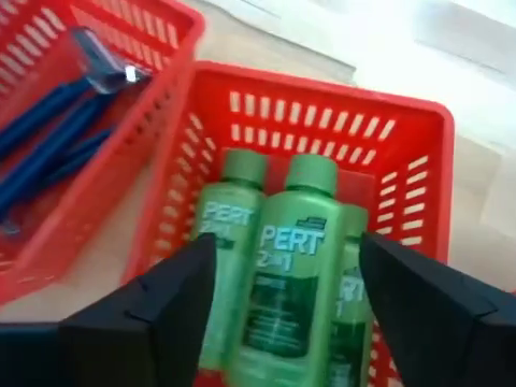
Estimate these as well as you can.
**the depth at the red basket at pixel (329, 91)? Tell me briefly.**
5.7in from the camera.

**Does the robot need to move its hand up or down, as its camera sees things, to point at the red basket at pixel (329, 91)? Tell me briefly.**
Up, in the image.

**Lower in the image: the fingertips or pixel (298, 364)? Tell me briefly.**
Pixel (298, 364) is lower in the image.

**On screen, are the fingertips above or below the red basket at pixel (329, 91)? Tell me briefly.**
In the camera image, the fingertips are below the red basket at pixel (329, 91).

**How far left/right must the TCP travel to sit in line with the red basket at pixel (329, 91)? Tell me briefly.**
My estimate is 0.7in to the right.

